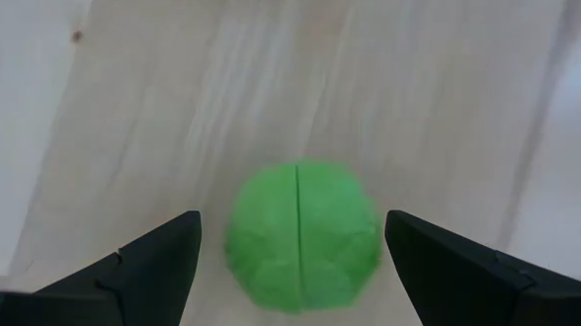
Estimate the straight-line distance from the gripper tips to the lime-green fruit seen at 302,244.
2.0cm.
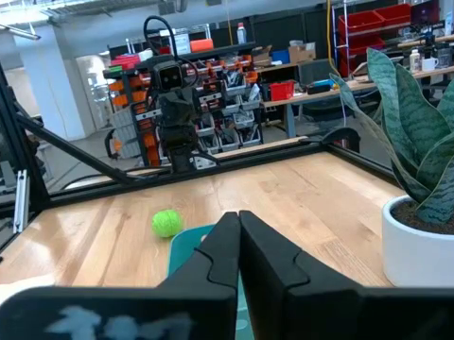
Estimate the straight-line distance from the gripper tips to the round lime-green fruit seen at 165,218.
40.1cm.
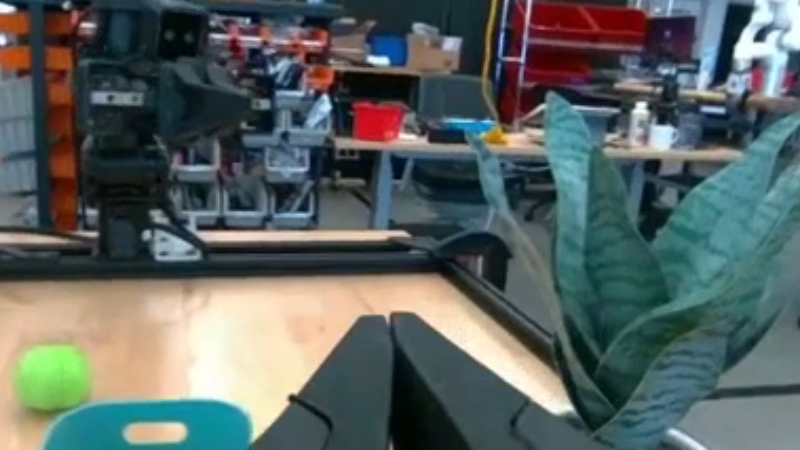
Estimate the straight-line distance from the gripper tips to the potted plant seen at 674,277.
25.7cm.
